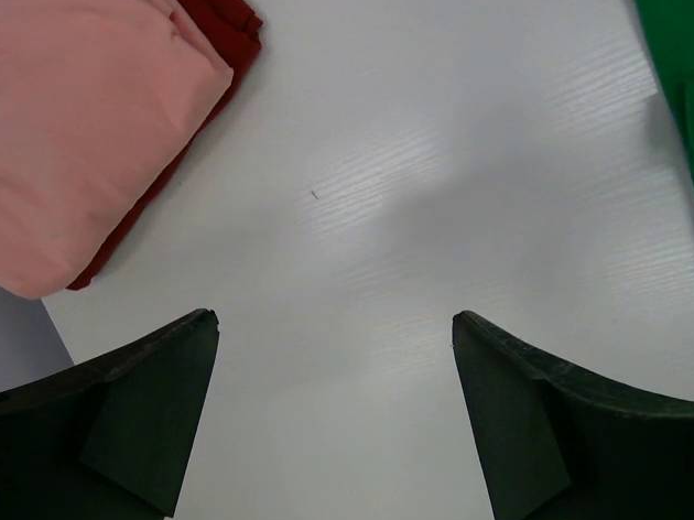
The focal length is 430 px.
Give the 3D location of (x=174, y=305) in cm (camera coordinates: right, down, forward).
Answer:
(-14.3, 3.8, 35.6)

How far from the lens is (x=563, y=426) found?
71 mm

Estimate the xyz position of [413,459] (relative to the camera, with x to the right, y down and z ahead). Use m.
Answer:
(0.053, 0.158, 0.336)

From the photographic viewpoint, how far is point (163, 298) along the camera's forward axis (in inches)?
14.06

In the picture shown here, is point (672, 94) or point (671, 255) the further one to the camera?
point (671, 255)

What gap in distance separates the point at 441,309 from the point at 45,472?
0.863 ft

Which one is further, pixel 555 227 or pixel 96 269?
pixel 96 269

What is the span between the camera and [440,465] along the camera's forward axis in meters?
0.332

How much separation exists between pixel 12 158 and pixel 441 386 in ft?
1.105

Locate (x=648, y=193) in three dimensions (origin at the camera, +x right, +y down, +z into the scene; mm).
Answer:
(182, -40, 257)

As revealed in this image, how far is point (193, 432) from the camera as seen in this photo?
126 millimetres

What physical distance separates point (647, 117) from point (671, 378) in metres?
0.168

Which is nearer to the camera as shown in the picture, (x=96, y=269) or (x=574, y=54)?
(x=574, y=54)

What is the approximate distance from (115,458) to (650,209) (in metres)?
0.297

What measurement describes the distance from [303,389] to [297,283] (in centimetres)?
8.9

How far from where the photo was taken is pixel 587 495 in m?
0.066

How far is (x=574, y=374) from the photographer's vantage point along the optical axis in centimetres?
8.7

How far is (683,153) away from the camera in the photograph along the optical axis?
0.814 ft

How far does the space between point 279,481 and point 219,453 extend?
0.059m

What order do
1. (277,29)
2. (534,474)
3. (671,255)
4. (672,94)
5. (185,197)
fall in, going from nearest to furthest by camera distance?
(534,474)
(672,94)
(671,255)
(277,29)
(185,197)

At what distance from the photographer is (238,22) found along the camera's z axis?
27.6 centimetres

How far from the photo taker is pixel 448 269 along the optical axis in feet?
0.972

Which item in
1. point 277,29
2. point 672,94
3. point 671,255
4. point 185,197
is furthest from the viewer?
point 185,197
